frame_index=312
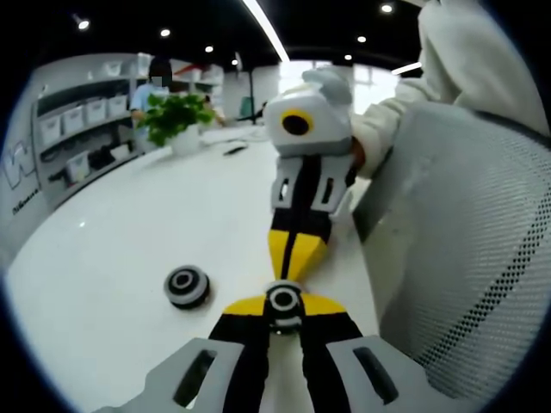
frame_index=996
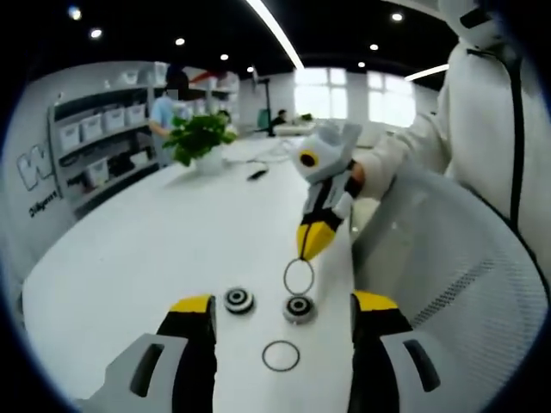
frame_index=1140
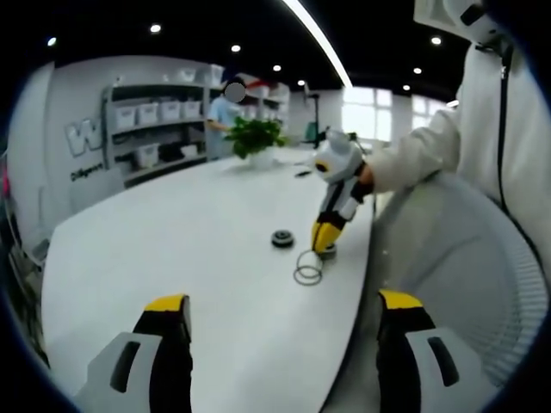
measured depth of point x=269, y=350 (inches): 6
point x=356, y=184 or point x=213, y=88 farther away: point x=213, y=88
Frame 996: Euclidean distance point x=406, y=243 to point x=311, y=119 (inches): 172
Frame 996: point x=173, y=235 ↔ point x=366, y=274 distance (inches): 17
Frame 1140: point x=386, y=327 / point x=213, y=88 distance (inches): 120
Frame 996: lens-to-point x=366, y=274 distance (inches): 11
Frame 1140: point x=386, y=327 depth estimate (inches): 3
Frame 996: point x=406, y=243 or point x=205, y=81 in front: point x=406, y=243
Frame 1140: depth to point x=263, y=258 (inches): 12
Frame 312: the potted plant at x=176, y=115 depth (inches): 22
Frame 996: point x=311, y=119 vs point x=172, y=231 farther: point x=311, y=119
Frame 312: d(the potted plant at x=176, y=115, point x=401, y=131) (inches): 29
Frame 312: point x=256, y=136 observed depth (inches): 37
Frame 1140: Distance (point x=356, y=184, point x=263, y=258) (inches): 8
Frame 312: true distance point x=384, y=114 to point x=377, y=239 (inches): 7
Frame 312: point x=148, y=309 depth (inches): 5
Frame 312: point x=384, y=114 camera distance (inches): 9
